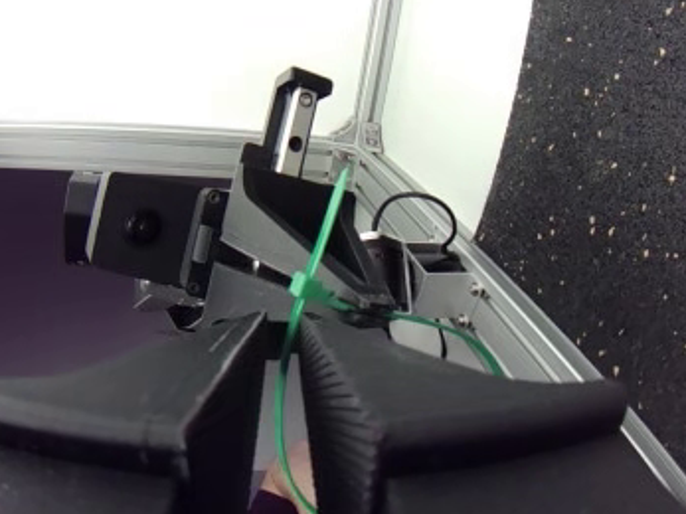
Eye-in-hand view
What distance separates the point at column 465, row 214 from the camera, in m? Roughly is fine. around 0.53 metres
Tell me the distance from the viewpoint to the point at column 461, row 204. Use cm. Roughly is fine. around 53 centimetres
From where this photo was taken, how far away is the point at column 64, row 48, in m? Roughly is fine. around 0.57 metres
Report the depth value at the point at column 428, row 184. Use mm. around 608 millimetres
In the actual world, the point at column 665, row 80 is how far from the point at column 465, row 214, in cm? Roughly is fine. around 30 centimetres
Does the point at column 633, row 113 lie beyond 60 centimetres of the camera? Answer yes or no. no
